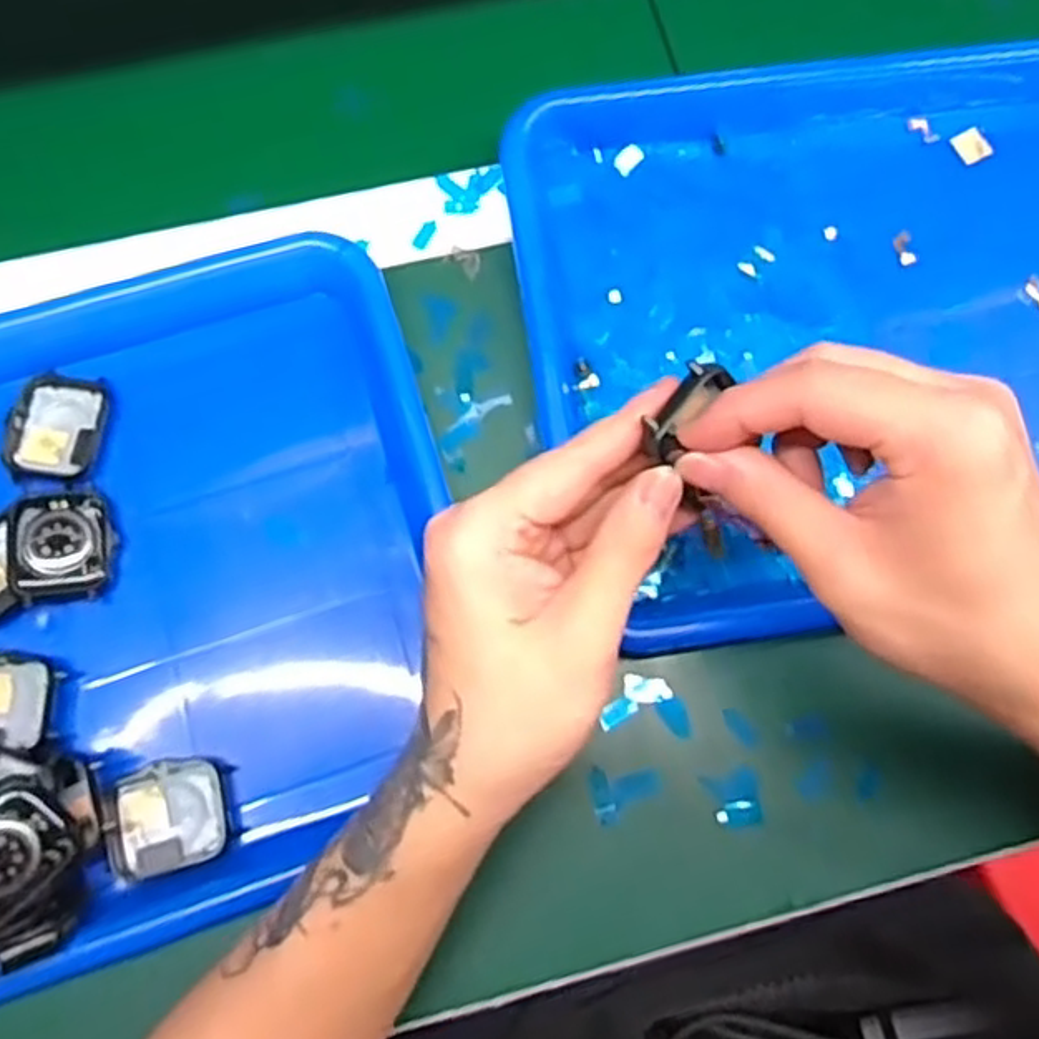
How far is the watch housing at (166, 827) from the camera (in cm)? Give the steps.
Opposite edges: (103, 820), (231, 819)
Real size ≈ 4.9 cm
Size in pixels = sqrt((231 - 103)^2 + (820 - 819)^2) = 128 px
Focal length ≈ 960 px
Depth = focal length * real size / size in pixels = 960 * 4.9 / 128 = 36.8 cm
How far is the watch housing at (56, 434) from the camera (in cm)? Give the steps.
Opposite edges: (6, 426), (108, 426)
Real size ≈ 4.3 cm
Size in pixels = 108 - 6 = 102 px
Depth = focal length * real size / size in pixels = 960 * 4.3 / 102 = 40.5 cm
